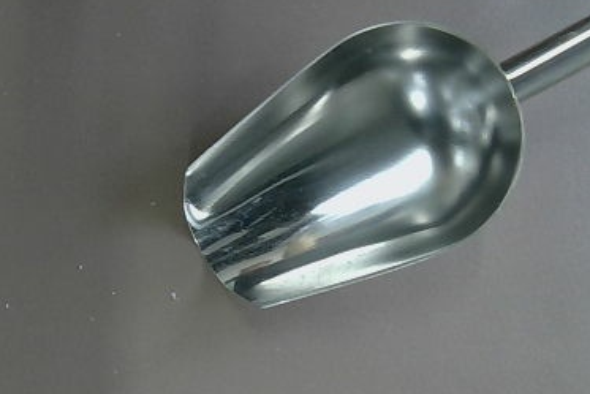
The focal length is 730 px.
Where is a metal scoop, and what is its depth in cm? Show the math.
Pixel: (355, 195)
Opposite edges: (403, 22), (511, 184)
Size in pixels = √((511 - 403)² + (184 - 22)²) = 195 px
Real size ≈ 8.1 cm
Depth = focal length · real size / size in pixels = 730 · 8.1 / 195 = 30.3 cm
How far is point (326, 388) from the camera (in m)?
0.34
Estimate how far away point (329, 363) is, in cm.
34.5
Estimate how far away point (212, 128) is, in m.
0.34
